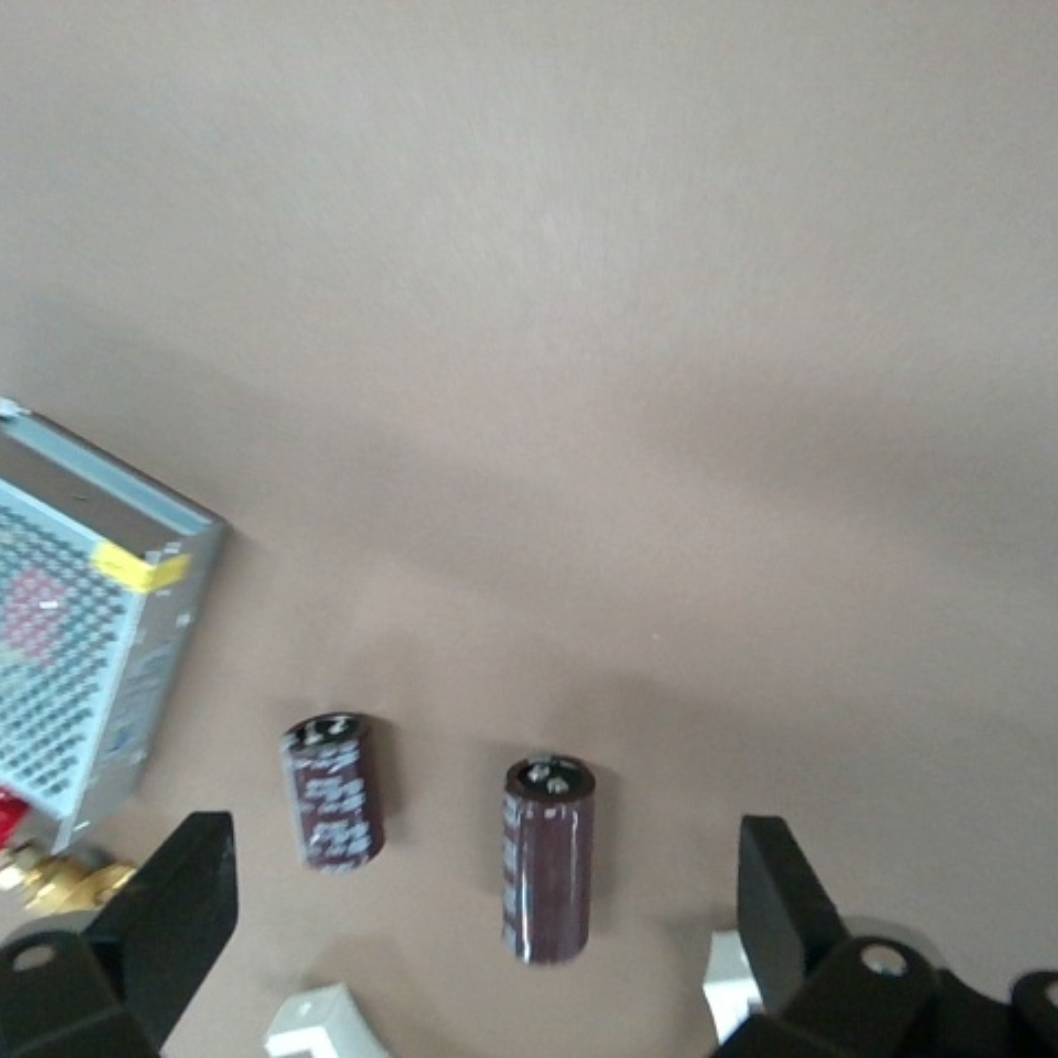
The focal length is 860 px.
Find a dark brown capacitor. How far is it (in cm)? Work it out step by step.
Pixel: (545, 787)
Edge pixels: (544, 962), (551, 757)
Size in pixels = √((551 - 544)² + (962 - 757)²) = 205 px
Real size ≈ 6.7 cm
Distance = focal length · real size / size in pixels = 860 · 6.7 / 205 = 28.1 cm
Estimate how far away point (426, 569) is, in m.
0.284
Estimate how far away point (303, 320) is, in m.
0.272
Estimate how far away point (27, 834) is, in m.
0.350
